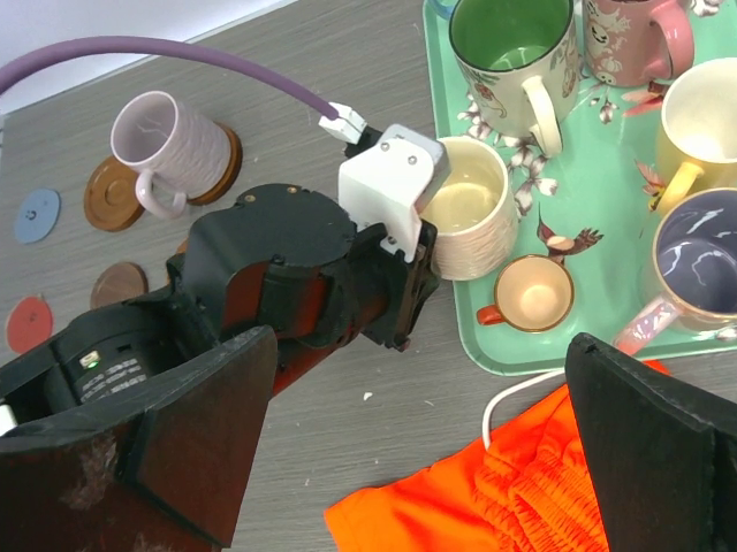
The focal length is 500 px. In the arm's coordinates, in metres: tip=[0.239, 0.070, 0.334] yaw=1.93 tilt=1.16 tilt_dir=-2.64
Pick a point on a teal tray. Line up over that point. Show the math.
Teal tray: pixel (582, 190)
Going straight down, the gripper lands at: (541, 391)
Gap right in the picture ≈ 0.051 m
Gap up in the picture ≈ 0.183 m
Picture right, in the arm's axes = (cos(yaw), sin(yaw)) = (cos(1.93), sin(1.93)) = (-0.352, 0.936)
Picture up, in the arm's axes = (-sin(yaw), cos(yaw)) = (-0.936, -0.352)
Move = gap right × picture right + gap up × picture up = 0.051 × (-0.352, 0.936) + 0.183 × (-0.936, -0.352) = (-0.189, -0.017) m
Goal = tip + move = (0.239, 0.070) + (-0.189, -0.017) = (0.050, 0.053) m
Distance to move = √((-0.189)² + (-0.017)²) = 0.190 m
Lined up already (within 0.02 m)? 0.190 ≥ 0.02, so no
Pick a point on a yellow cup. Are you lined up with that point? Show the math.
Yellow cup: pixel (727, 108)
Going straight down, the gripper lands at: (541, 391)
Gap right in the picture ≈ 0.163 m
Gap up in the picture ≈ 0.204 m
Picture right, in the arm's axes = (cos(yaw), sin(yaw)) = (cos(1.93), sin(1.93)) = (-0.352, 0.936)
Picture up, in the arm's axes = (-sin(yaw), cos(yaw)) = (-0.936, -0.352)
Move = gap right × picture right + gap up × picture up = 0.163 × (-0.352, 0.936) + 0.204 × (-0.936, -0.352) = (-0.248, 0.081) m
Goal = tip + move = (0.239, 0.070) + (-0.248, 0.081) = (-0.009, 0.151) m
Distance to move = √((-0.248)² + 0.081²) = 0.261 m
Lined up (within 0.02 m)? 0.261 ≥ 0.02, so no
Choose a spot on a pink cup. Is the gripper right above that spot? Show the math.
Pink cup: pixel (639, 29)
Going straight down, the gripper lands at: (541, 391)
Gap right in the picture ≈ 0.107 m
Gap up in the picture ≈ 0.273 m
Picture right, in the arm's axes = (cos(yaw), sin(yaw)) = (cos(1.93), sin(1.93)) = (-0.352, 0.936)
Picture up, in the arm's axes = (-sin(yaw), cos(yaw)) = (-0.936, -0.352)
Move = gap right × picture right + gap up × picture up = 0.107 × (-0.352, 0.936) + 0.273 × (-0.936, -0.352) = (-0.293, 0.004) m
Goal = tip + move = (0.239, 0.070) + (-0.293, 0.004) = (-0.054, 0.074) m
Distance to move = √((-0.293)² + 0.004²) = 0.293 m
Lined up (within 0.02 m)? 0.293 ≥ 0.02, so no
